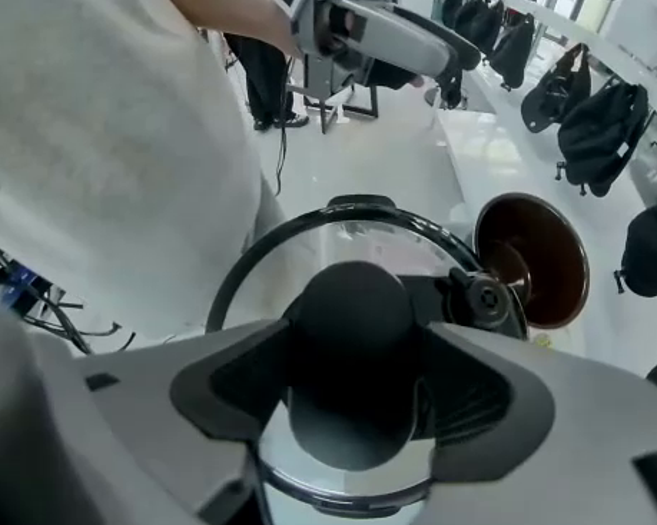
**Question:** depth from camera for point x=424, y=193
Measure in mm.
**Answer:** That's 1141 mm.

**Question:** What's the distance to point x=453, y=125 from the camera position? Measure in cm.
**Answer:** I'd estimate 106.0 cm.

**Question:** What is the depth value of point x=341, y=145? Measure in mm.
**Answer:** I'd say 1344 mm.

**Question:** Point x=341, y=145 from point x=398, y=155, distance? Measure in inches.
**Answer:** About 16.0 in.

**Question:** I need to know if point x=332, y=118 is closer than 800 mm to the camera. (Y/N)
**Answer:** N

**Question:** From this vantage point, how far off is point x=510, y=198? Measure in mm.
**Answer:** Maybe 264 mm.

